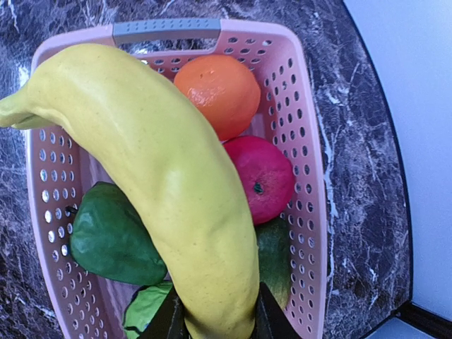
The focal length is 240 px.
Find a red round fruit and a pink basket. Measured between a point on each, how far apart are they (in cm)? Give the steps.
Red round fruit: pixel (261, 176), depth ≈ 17.5 cm
Pink basket: pixel (166, 28), depth ≈ 15.0 cm
Difference in the image plane ≈ 12.6 cm
Depth difference = 17.5 − 15.0 = 2.5 cm
Straight-line distance = √(difference in the image plane² + depth difference²) = √(12.6² + 2.5²) = 12.8 cm
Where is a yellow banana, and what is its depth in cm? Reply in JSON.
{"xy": [155, 162], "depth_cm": 5.6}
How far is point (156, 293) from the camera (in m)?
0.17
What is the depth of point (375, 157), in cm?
28.2
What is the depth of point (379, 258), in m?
0.28
